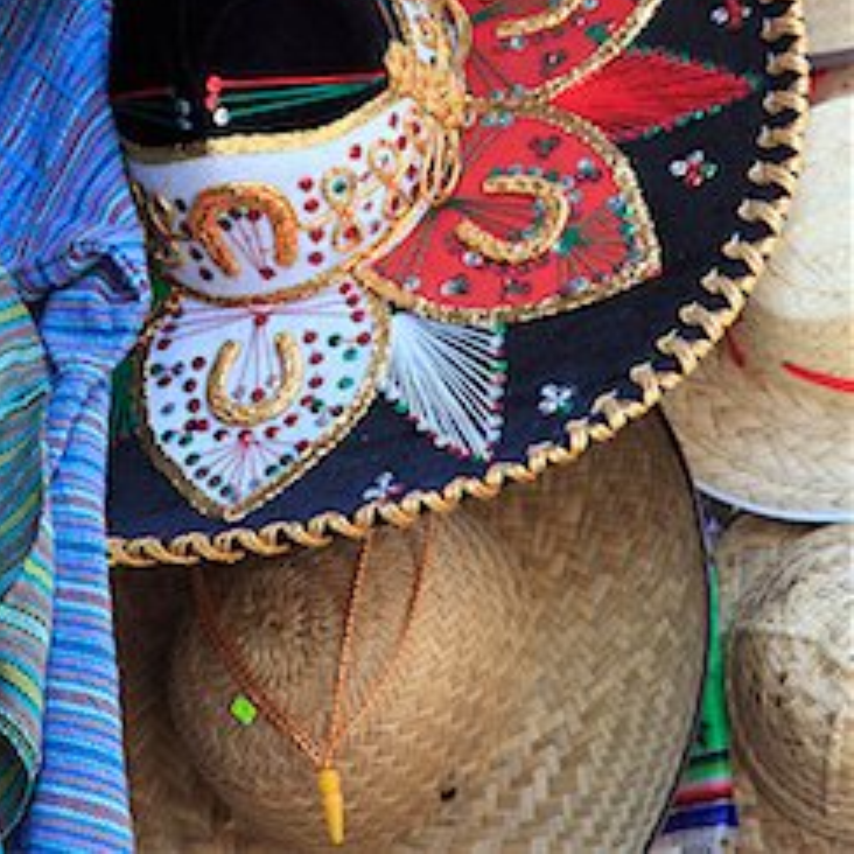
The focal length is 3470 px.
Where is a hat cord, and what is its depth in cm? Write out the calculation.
Location: (344, 666)
Edges: (330, 841), (365, 537)
Apparent size = sqrt((365 - 330)**2 + (841 - 537)**2) = 306 px
Physical size ~ 14.8 cm
Distance = focal length * physical size / apparent size = 3470 * 14.8 / 306 = 167.8 cm
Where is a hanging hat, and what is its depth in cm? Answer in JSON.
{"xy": [446, 166], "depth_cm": 168.3}
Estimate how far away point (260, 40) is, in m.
1.592
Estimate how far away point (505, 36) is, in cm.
174.4
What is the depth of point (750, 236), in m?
1.607
